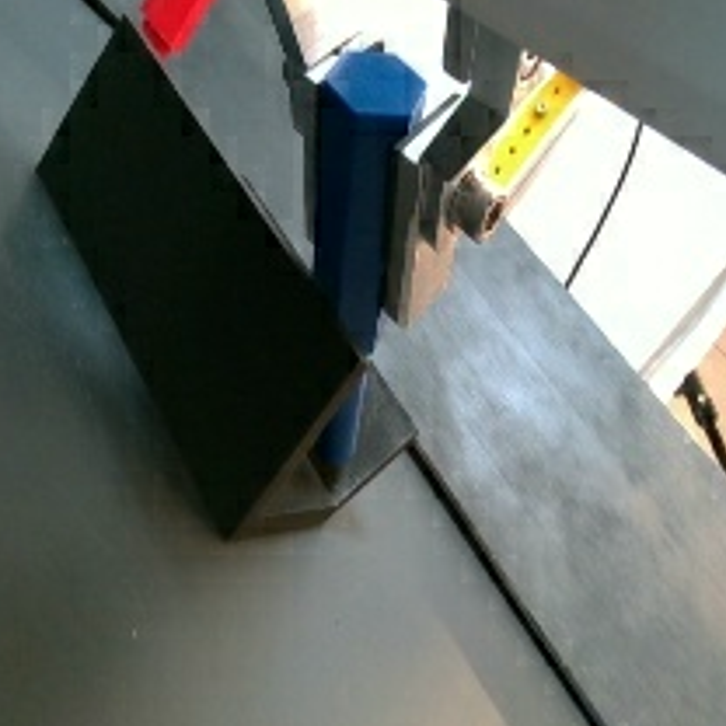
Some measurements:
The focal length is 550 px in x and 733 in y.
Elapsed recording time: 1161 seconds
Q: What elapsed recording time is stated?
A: 1161 seconds
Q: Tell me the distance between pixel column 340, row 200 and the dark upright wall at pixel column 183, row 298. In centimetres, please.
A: 5.3
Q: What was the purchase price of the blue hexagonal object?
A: The photo cannot show this.
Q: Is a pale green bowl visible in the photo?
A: No, there is no pale green bowl in view.
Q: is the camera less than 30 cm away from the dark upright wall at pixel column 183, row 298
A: yep
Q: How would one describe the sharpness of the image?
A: The image is somewhat soft and lacks fine detail.
